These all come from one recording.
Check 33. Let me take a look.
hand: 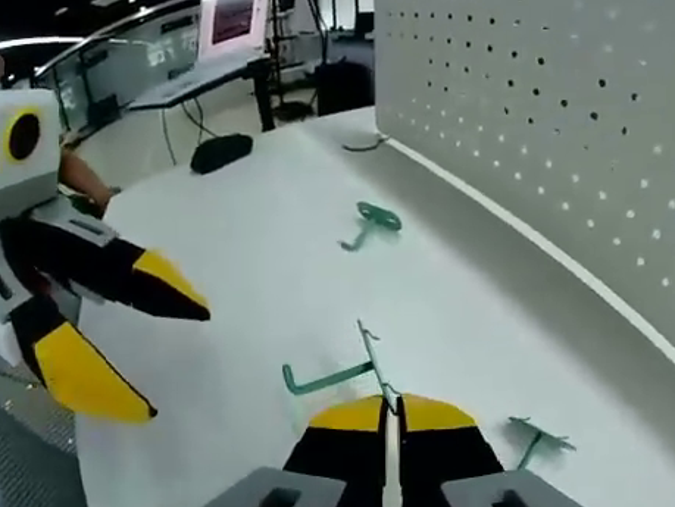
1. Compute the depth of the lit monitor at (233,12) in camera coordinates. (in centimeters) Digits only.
55.7
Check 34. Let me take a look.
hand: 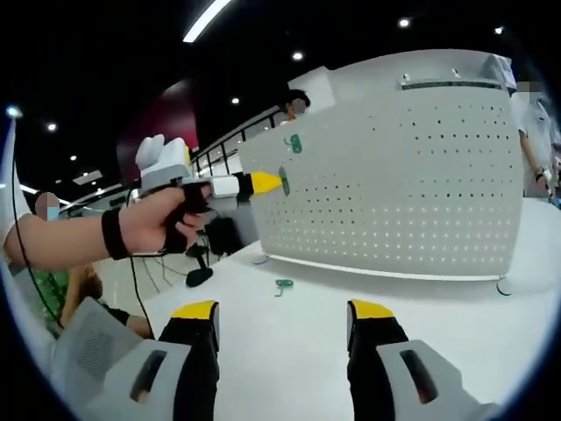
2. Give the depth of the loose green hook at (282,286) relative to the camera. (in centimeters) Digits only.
42.2
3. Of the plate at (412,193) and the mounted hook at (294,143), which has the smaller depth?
plate
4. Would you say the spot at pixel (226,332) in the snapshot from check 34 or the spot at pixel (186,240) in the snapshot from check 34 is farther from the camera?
spot at pixel (226,332) in the snapshot from check 34
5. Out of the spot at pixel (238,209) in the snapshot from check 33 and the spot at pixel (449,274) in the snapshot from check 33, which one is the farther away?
spot at pixel (238,209) in the snapshot from check 33
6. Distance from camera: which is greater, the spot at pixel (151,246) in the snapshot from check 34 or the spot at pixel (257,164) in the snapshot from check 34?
spot at pixel (257,164) in the snapshot from check 34
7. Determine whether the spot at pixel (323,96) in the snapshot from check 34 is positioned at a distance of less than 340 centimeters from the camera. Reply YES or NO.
YES
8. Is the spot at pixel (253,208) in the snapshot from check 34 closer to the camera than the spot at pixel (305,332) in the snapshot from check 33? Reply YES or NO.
NO
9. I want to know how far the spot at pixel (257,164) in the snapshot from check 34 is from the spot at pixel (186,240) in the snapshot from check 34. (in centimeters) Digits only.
34.9
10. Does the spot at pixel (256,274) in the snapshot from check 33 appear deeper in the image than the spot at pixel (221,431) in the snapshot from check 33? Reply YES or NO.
YES
